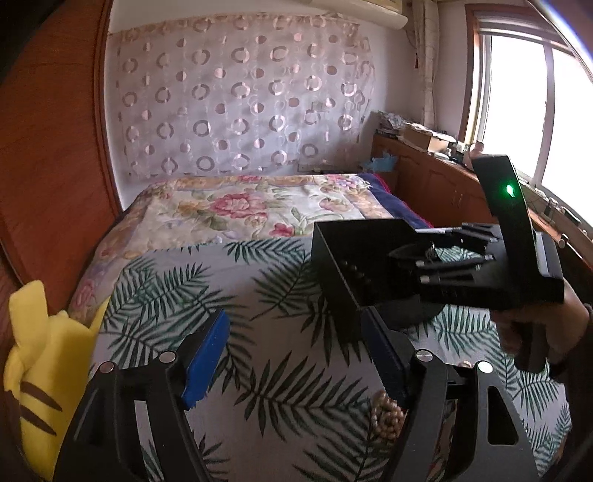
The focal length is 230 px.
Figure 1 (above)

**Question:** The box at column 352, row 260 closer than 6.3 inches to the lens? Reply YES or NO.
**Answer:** NO

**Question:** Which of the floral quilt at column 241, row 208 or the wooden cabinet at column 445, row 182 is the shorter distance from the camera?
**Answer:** the floral quilt

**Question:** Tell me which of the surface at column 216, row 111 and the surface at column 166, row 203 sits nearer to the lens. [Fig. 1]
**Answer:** the surface at column 166, row 203

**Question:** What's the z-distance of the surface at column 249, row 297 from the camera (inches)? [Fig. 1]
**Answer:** about 9.5 inches

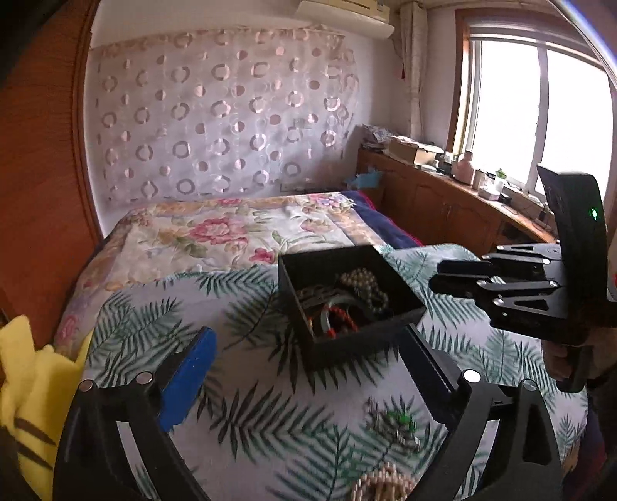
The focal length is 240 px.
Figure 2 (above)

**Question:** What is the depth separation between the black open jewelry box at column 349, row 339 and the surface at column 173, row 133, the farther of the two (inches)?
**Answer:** about 48.8 inches

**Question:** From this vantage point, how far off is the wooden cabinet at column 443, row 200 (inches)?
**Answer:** about 53.0 inches

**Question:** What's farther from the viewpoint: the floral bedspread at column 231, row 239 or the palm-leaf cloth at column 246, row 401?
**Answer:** the floral bedspread

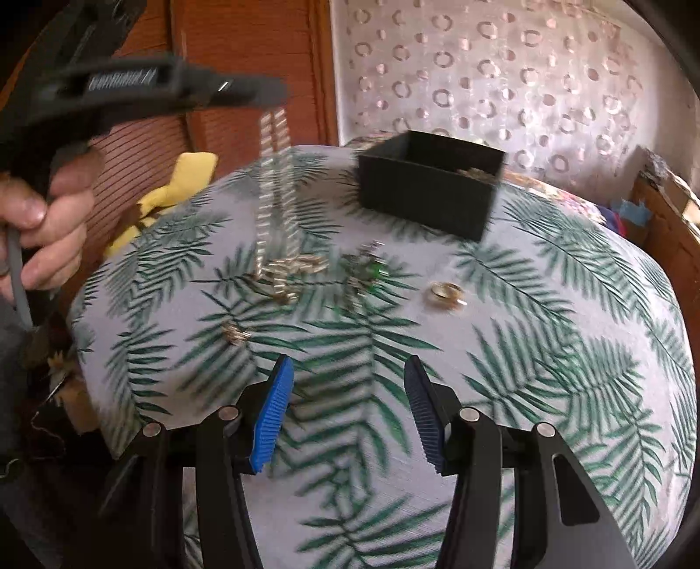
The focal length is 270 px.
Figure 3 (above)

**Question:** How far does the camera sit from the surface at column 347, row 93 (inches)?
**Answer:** about 71.4 inches

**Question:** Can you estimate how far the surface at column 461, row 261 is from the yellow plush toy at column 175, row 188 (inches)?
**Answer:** about 24.5 inches

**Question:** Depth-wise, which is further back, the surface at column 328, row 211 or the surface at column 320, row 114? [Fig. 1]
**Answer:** the surface at column 320, row 114

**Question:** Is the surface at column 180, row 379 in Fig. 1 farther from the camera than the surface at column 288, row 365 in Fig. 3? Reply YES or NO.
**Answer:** NO

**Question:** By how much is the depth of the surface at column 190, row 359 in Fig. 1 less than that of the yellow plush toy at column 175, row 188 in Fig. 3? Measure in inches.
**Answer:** 16.9 inches

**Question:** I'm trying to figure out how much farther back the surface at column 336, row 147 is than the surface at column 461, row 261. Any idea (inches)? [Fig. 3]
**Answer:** about 8.7 inches

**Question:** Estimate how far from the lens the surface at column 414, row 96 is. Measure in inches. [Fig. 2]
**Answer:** about 61.8 inches

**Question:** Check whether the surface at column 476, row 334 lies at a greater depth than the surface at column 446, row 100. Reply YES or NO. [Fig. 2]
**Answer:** NO

